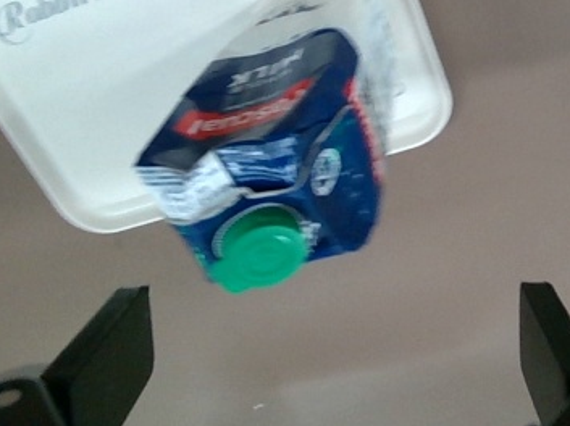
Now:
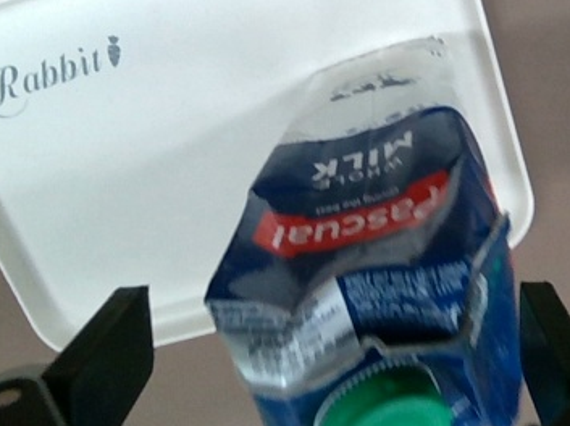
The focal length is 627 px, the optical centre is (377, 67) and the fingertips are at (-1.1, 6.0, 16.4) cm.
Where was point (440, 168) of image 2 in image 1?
[307, 76]
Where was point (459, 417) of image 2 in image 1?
[313, 239]
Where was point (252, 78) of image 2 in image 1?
[210, 4]
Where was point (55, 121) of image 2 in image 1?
[56, 45]
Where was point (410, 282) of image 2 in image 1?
[261, 151]
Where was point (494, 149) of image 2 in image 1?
[415, 57]
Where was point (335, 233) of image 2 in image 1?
[234, 122]
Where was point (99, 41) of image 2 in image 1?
out of view
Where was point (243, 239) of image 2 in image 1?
[168, 129]
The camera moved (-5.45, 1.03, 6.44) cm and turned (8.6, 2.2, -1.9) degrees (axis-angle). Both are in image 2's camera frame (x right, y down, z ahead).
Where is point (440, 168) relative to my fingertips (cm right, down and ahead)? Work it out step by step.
In image 1: (307, 76)
Lens distortion: small
Without the rotation = (307, 76) rotated by (-8.6, -2.2, 1.9) degrees = (280, 169)
Shift in x = 280 - 440 = -160 px
Pixels from centre = 280 - 377 = -97 px
Depth = (focal length * move right - pixels from centre * move ahead) / shift = (627 * (-5.45) - (-97) * 6.44) / (-160) = (-3417.15 - (-624.68)) / (-160) = -2792.47 / (-160) = 17.5 cm
Right of the camera = (x - centre x) * depth / focal length = (440 - 377) * 17.5 / 627 = 1.8 cm
Down from the camera = (y - centre y) * depth / focal length = (168 - 67) * 17.5 / 627 = 2.8 cm
Offset = (right, down, depth) - fingertips = (1.8, 2.8, 17.5) - (-1.1, 6.0, 16.4) = (2.9, -3.2, 1.1) cm
Between the fingers? no
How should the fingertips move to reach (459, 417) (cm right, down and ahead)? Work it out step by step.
In image 1: (313, 239)
Lens distortion: small
Without the rotation = (313, 239) rotated by (-8.6, -2.2, 1.9) degrees = (277, 344)
Shift in x = 277 - 459 = -182 px
Pixels from centre = 277 - 377 = -100 px
Depth = (focal length * move right - pixels from centre * move ahead) / shift = (627 * (-5.45) - (-100) * 6.44) / (-182) = (-3417.15 - (-644)) / (-182) = -2773.15 / (-182) = 15.2 cm
Right of the camera = (x - centre x) * depth / focal length = (459 - 377) * 15.2 / 627 = 2.0 cm
Down from the camera = (y - centre y) * depth / focal length = (417 - 67) * 15.2 / 627 = 8.5 cm
Offset = (right, down, depth) - fingertips = (2.0, 8.5, 15.2) - (-1.1, 6.0, 16.4) = (3.1, 2.5, -1.2) cm
Between the fingers? no
